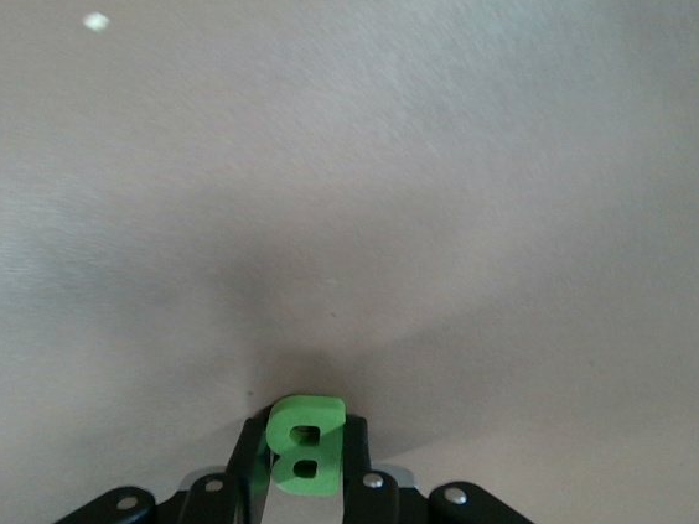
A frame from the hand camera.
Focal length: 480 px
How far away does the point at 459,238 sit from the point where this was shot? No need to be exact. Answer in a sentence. That's 15 cm.
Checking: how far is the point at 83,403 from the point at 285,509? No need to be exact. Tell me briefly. ~8 cm
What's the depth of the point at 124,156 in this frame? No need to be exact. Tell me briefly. 14 cm, roughly.
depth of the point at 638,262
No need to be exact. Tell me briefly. Depth: 15 cm.
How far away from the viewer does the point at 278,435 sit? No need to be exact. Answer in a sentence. It's roughly 15 cm from the lens.
